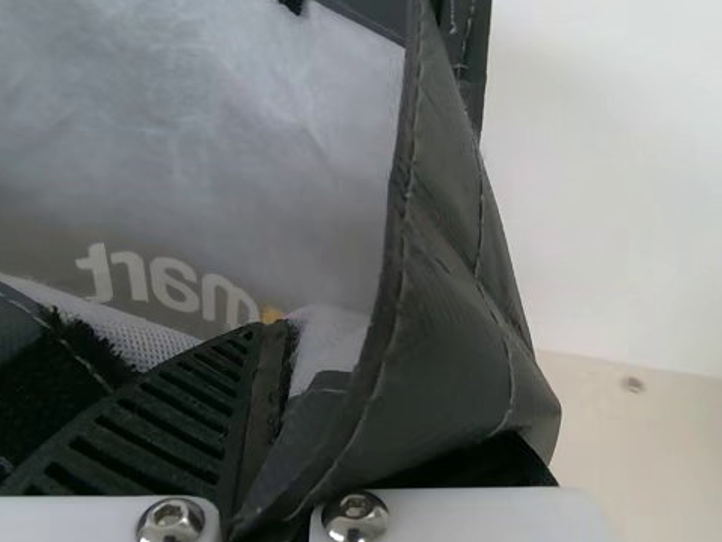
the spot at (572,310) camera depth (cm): 47.7
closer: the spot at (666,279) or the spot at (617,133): spot at (617,133)
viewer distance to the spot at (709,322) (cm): 45.9
